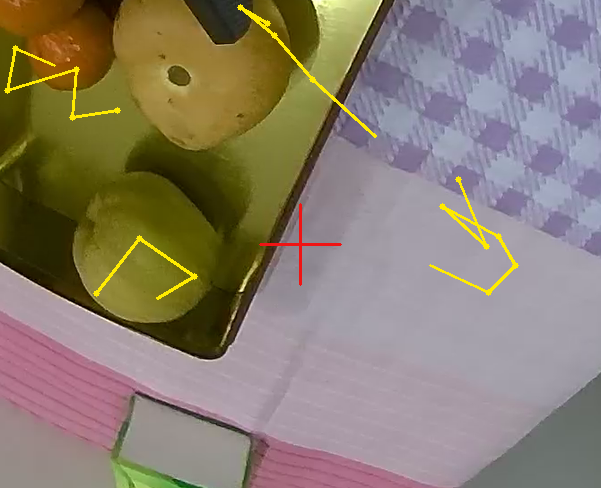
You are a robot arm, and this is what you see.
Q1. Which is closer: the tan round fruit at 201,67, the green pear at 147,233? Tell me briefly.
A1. The tan round fruit, it seems.

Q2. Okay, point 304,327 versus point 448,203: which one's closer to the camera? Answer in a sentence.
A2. I'd say point 448,203.

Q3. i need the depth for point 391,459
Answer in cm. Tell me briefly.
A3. Looks like 38.5 centimetres.

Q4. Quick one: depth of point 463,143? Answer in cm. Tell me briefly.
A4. Estimated at 21.7 centimetres.

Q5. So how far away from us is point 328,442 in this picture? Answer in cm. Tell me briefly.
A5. Depth: 38.3 centimetres.

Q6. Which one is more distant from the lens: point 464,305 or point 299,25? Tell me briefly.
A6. Probably point 464,305.

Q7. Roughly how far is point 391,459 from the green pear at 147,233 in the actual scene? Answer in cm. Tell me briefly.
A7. About 26.2 centimetres.

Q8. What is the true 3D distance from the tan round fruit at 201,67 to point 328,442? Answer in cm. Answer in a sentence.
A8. I'd say 29.5 centimetres.

